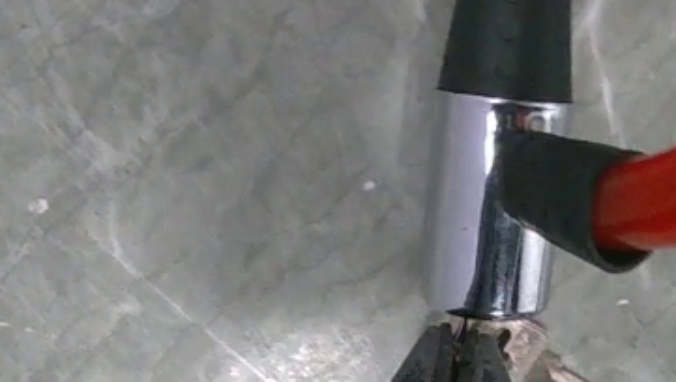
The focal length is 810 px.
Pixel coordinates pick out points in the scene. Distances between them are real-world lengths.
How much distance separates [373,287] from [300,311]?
16mm

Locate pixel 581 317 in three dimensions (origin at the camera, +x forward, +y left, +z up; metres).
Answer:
(0.172, -0.054, -0.028)

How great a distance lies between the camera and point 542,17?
0.448 ft

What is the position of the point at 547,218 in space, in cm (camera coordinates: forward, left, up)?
(11.9, -3.2, -0.4)

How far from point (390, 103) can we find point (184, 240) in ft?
0.15

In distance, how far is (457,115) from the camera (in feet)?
0.46

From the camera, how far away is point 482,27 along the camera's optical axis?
0.14 metres

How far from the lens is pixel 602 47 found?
0.16 meters

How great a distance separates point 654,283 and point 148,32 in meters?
0.11

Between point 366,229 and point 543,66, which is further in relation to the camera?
point 366,229

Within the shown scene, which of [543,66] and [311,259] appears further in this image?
[311,259]

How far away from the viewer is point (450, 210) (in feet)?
0.47

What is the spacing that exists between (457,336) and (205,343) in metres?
0.06

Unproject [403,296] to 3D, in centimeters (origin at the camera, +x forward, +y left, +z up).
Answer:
(16.8, -1.4, -2.2)

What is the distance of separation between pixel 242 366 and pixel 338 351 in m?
0.02

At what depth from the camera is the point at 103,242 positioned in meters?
0.16

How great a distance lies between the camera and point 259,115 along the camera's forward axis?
0.514 feet

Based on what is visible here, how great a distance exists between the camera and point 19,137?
0.511 feet

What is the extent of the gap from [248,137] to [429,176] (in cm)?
3.5

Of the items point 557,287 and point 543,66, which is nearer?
point 543,66

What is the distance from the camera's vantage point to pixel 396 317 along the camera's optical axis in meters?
0.17
